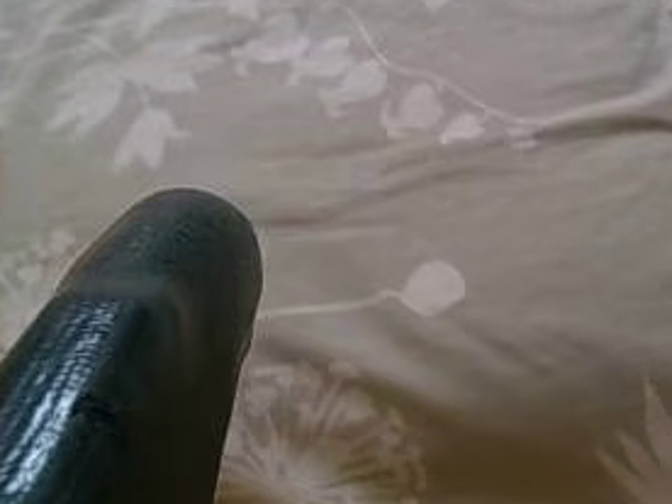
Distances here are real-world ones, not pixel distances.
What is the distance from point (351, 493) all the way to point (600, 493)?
3.12 inches

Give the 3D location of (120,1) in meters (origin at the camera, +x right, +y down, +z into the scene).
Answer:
(-0.094, -0.110, 0.435)

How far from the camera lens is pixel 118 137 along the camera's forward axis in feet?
1.298

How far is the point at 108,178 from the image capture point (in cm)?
38.6

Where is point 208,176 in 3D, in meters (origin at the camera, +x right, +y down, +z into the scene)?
(-0.047, -0.028, 0.374)

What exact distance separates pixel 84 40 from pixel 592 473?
27.9 cm

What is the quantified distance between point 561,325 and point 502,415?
3.4 cm

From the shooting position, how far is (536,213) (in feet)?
1.066

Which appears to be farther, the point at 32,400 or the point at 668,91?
the point at 668,91

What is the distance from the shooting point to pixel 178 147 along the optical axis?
0.385 meters

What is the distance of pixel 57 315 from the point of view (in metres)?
0.076

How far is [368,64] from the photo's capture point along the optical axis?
0.378 meters

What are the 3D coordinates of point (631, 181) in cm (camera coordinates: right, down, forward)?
(10.0, -2.4, 32.0)

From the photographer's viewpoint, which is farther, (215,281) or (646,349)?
(646,349)

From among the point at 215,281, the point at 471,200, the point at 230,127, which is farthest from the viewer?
the point at 230,127

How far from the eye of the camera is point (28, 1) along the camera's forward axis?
17.78 inches

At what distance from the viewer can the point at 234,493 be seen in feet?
1.069

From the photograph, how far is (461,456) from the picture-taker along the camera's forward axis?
30.8cm

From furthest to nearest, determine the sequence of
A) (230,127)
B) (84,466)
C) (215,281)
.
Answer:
(230,127), (215,281), (84,466)

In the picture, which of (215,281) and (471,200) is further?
(471,200)

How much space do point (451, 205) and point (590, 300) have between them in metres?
0.061

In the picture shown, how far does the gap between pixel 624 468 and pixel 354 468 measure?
3.39 inches

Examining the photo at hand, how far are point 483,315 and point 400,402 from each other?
39mm
